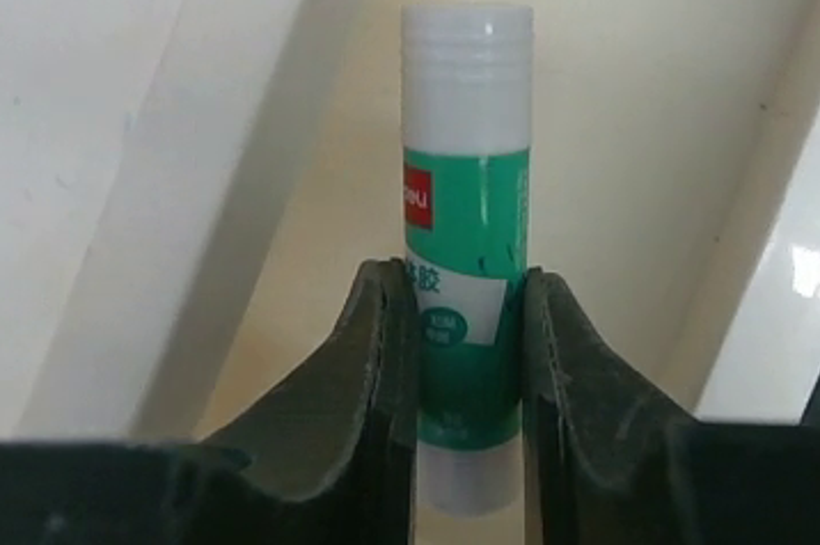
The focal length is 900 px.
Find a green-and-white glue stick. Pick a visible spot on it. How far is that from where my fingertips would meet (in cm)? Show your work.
Where the fingertips would meet: at (472, 284), depth ~ 14.9 cm
Green-and-white glue stick: at (468, 53), depth ~ 12.2 cm
Ahead = object depth - fingertip depth = 12.2 - 14.9 = -2.7 cm
Right of the fingertips ~ 0.0 cm
Down from the fingertips ~ -3.5 cm
Distance = sqrt(ahead**2 + right**2 + down**2) = sqrt((-2.7)**2 + 0.0**2 + (-3.5)**2) = 4.4 cm
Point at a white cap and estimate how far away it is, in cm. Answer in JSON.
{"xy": [468, 484], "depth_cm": 13.5}
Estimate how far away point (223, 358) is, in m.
0.13
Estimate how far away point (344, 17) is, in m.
0.13
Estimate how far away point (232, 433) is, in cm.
7.8
